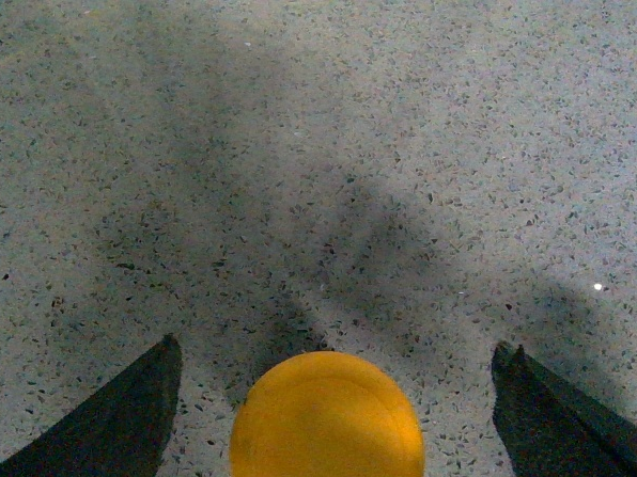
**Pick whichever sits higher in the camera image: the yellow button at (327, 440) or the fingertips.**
The fingertips are higher in the camera image.

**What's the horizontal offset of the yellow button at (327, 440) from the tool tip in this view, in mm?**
The side-to-side move that centers the gripper on the yellow button at (327, 440) is 3 mm to the left.

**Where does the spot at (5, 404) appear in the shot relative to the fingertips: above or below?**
In the shot, the spot at (5, 404) is below the fingertips.

